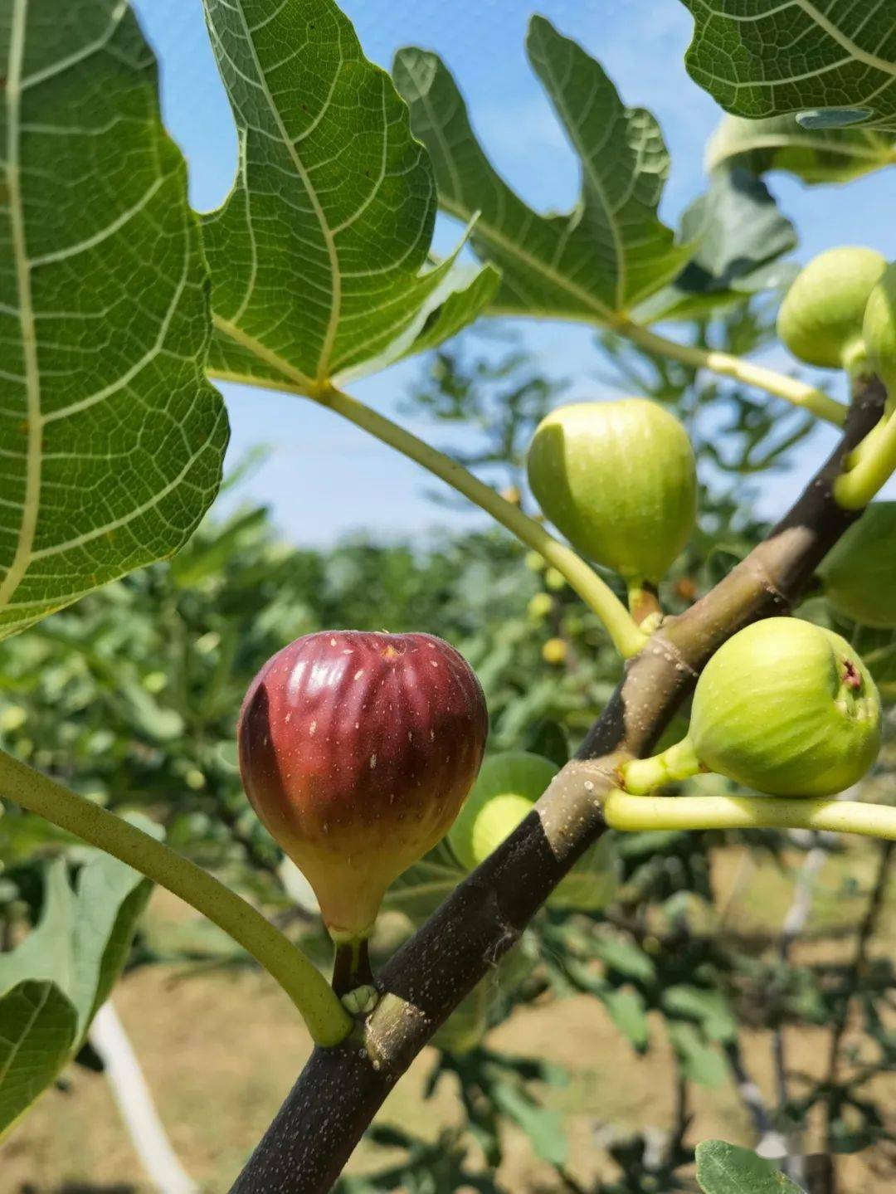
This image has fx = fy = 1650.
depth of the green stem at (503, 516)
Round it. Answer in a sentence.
From where the picture was taken, the green stem at (503, 516) is about 33 cm away.
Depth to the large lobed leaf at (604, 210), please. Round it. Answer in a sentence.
The image puts the large lobed leaf at (604, 210) at a depth of 40 cm.
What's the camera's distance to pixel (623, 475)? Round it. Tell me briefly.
Along the camera's viewing axis, pixel (623, 475) is 33 cm out.
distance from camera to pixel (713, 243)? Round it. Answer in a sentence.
The estimated depth of pixel (713, 243) from the camera is 41 cm.
